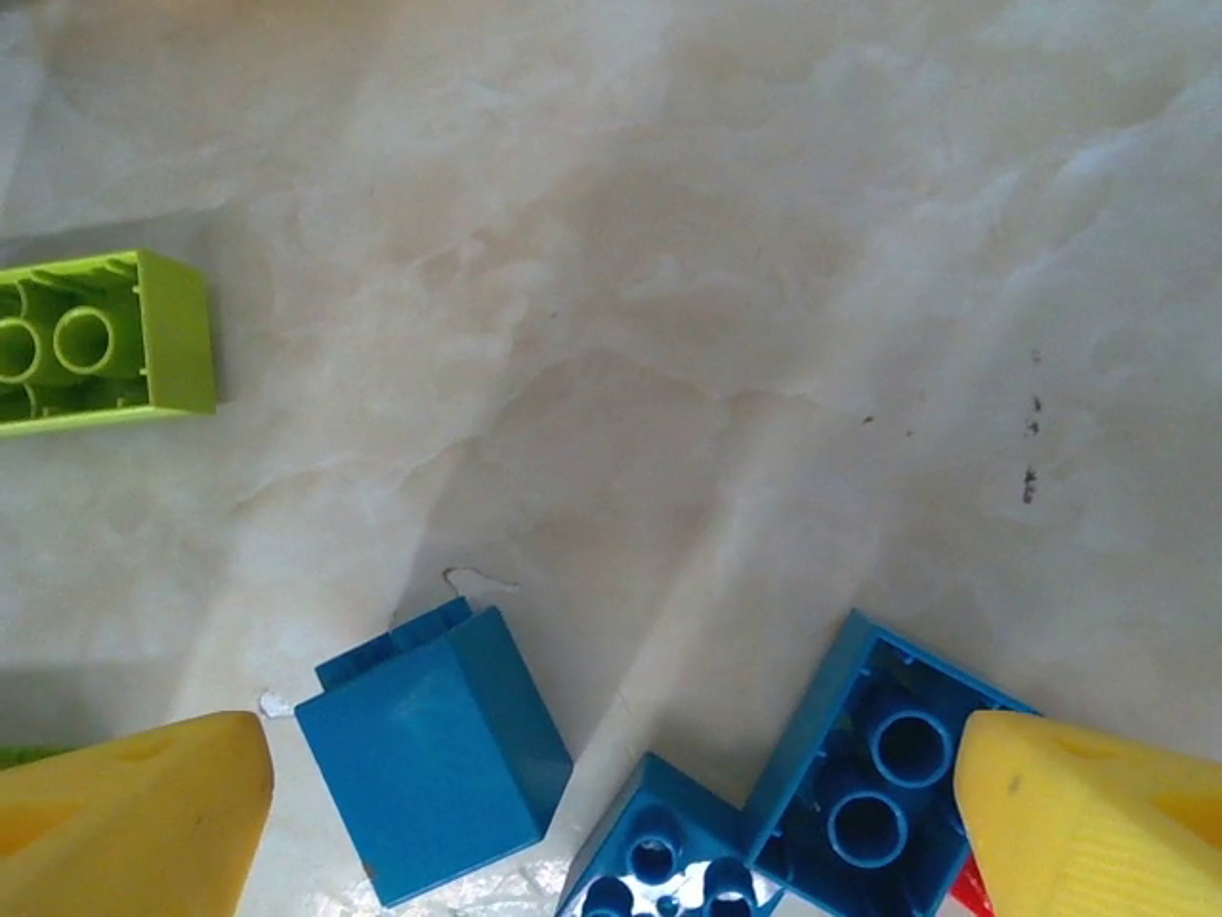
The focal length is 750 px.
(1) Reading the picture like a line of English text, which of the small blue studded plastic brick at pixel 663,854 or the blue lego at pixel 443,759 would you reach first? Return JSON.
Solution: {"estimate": "the blue lego"}
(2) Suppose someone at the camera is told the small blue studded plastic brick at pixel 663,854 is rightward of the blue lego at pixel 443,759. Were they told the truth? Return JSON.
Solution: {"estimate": "yes"}
